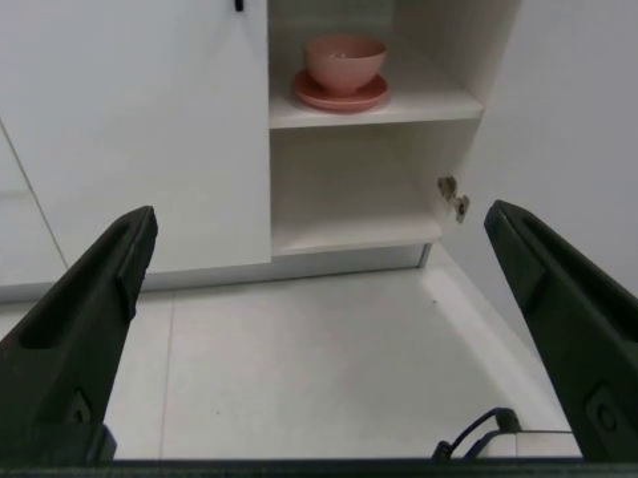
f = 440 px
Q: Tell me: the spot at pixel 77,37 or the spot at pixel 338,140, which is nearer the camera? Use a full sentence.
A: Of the spot at pixel 77,37 and the spot at pixel 338,140, the camera is closer to the spot at pixel 77,37.
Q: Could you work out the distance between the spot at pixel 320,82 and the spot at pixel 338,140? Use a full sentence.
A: The vector from the spot at pixel 320,82 to the spot at pixel 338,140 has a length of 15.8 inches.
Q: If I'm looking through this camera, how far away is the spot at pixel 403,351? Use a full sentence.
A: The photo places the spot at pixel 403,351 at a depth of 33.7 inches.
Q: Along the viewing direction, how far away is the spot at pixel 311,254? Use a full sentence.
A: The photo places the spot at pixel 311,254 at a depth of 36.6 inches.
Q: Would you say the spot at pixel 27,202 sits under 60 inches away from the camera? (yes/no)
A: Yes.
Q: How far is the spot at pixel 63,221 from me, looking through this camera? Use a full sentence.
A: The estimated depth of the spot at pixel 63,221 from the camera is 28.3 inches.
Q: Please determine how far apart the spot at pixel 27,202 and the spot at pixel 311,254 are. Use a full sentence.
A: The straight-line distance between the spot at pixel 27,202 and the spot at pixel 311,254 is 20.7 inches.
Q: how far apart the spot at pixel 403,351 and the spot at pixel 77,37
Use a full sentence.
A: The direct distance between the spot at pixel 403,351 and the spot at pixel 77,37 works out to 29.1 inches.
